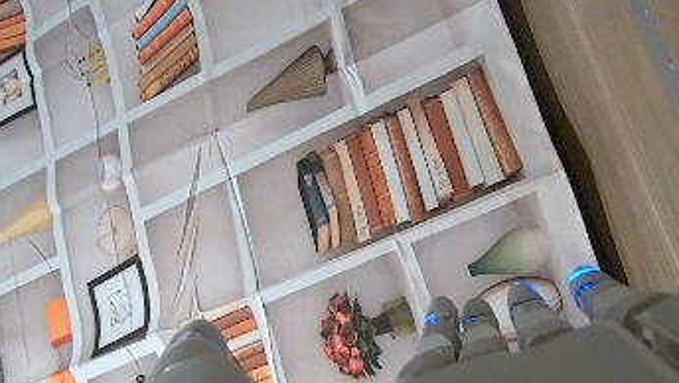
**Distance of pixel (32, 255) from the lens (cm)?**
68.9

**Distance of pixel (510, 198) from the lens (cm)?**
46.3

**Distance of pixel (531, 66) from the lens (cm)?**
50.9

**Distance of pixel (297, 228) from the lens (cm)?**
55.4

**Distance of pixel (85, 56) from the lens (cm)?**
74.0

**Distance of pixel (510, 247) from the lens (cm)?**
46.2

